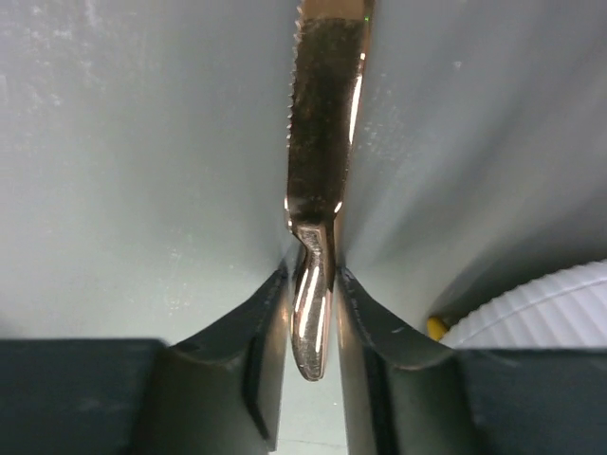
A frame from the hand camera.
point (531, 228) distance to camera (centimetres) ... 13.6
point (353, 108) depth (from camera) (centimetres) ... 10.2
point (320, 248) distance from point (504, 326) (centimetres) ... 7.4
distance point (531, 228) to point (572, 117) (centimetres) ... 4.4
